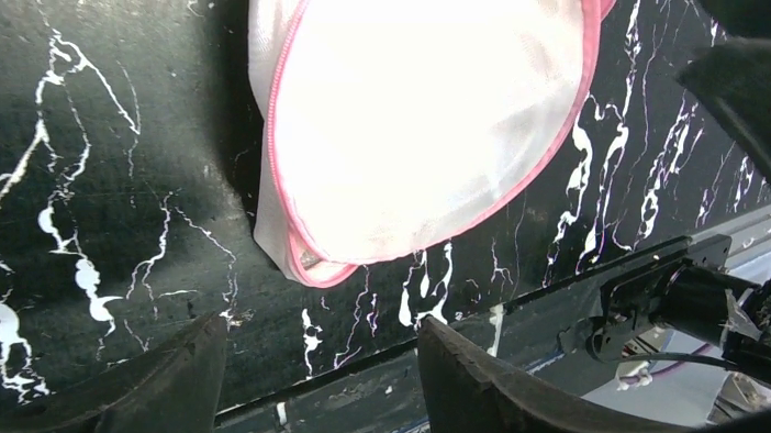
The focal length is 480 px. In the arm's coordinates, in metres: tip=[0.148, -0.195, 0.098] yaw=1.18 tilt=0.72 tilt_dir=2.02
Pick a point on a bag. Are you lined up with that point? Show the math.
Bag: at (422, 92)
Going straight down, the gripper lands at: (230, 249)
Gap right in the picture ~ 0.064 m
Gap up in the picture ~ 0.068 m
Picture right, in the arm's axes = (cos(yaw), sin(yaw)) = (cos(1.18), sin(1.18)) = (0.381, 0.925)
Picture up, in the arm's axes = (-sin(yaw), cos(yaw)) = (-0.925, 0.381)
Move = gap right * picture right + gap up * picture up = 0.064 * (0.381, 0.925) + 0.068 * (-0.925, 0.381) = (-0.039, 0.085) m
Goal = tip + move = (0.148, -0.195) + (-0.039, 0.085) = (0.109, -0.110) m
Length of the move = sqrt((-0.039)**2 + 0.085**2) = 0.094 m
Lined up (within 0.02 m)? 0.094 >= 0.02, so no
